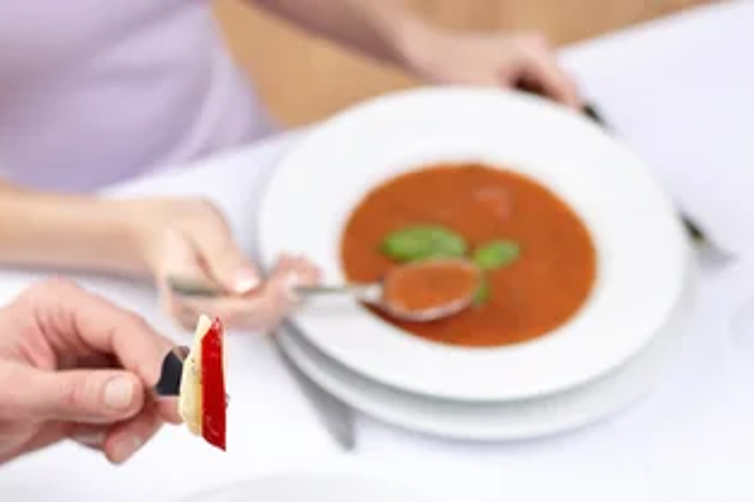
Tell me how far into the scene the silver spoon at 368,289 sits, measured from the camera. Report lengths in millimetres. about 1243 millimetres
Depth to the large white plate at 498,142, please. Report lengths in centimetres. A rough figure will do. about 136 centimetres
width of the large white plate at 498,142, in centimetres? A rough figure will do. about 26 centimetres
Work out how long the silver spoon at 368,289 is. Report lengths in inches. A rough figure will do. about 7 inches
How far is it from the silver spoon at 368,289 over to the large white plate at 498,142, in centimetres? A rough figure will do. about 18 centimetres
